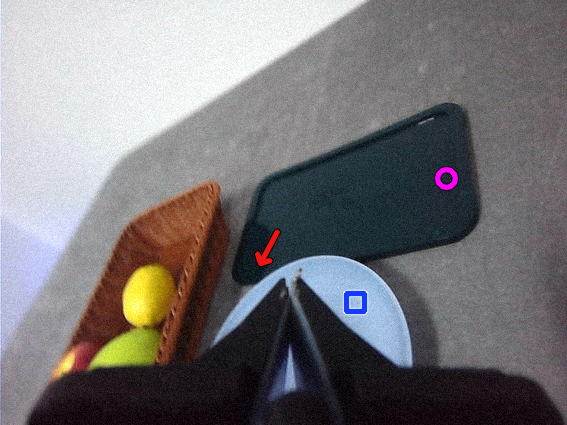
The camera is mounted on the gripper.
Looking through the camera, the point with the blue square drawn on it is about 34 centimeters away.
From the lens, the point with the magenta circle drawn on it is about 35 centimeters away.
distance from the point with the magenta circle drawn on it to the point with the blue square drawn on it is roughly 13 centimeters
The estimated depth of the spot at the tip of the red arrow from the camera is 44 centimeters.
